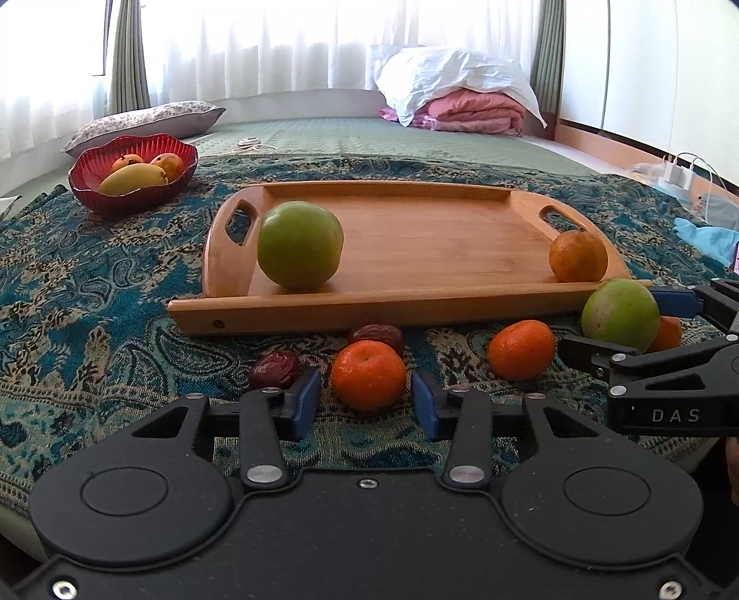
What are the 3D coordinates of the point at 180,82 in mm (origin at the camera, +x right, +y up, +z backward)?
(-957, 1068, -1328)

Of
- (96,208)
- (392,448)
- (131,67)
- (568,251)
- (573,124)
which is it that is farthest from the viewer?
(573,124)

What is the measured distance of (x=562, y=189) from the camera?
0.566m

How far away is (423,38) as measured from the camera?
55.05 inches

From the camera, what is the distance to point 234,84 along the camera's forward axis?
1399mm

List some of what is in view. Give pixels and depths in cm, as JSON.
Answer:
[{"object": "orange", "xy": [577, 255], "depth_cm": 23.1}, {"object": "wooden tray", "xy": [415, 240], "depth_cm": 31.2}, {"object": "red bowl", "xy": [115, 204], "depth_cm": 35.9}, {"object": "tangerine", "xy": [367, 375], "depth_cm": 15.2}, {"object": "green apple", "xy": [300, 250], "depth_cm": 20.5}]

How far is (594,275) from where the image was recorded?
9.01 inches

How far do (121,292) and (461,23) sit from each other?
1939 mm

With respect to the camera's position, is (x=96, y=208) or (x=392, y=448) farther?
(x=96, y=208)

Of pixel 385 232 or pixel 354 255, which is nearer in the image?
pixel 354 255

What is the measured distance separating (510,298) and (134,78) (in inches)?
72.57

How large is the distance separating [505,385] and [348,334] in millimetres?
96

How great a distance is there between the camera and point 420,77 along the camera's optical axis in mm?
1240

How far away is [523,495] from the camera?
51 mm

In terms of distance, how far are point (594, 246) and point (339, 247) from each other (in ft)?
0.643

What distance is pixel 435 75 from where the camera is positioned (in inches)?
48.51

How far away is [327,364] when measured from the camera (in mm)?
185

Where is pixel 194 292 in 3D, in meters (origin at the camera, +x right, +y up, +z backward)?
(-0.130, -0.001, -0.236)
